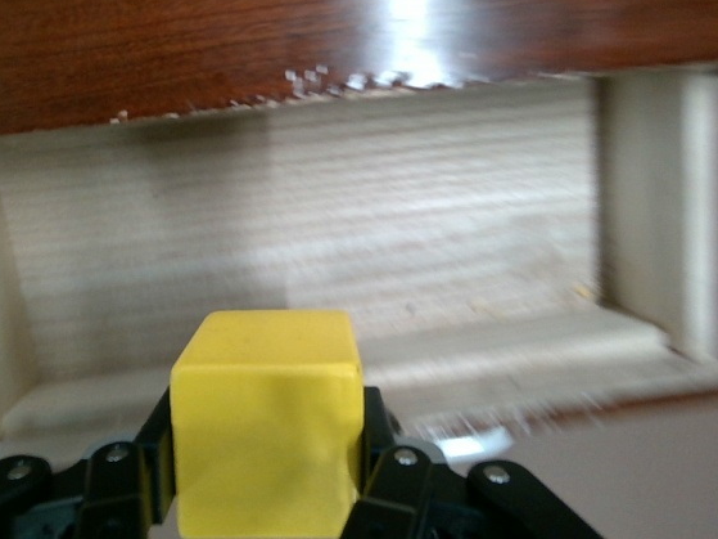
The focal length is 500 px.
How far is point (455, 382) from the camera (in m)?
0.217
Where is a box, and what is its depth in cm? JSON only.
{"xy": [218, 12], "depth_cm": 15.1}
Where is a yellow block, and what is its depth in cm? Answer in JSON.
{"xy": [270, 416], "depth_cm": 13.2}
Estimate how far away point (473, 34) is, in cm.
15.7
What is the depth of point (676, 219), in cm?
21.4
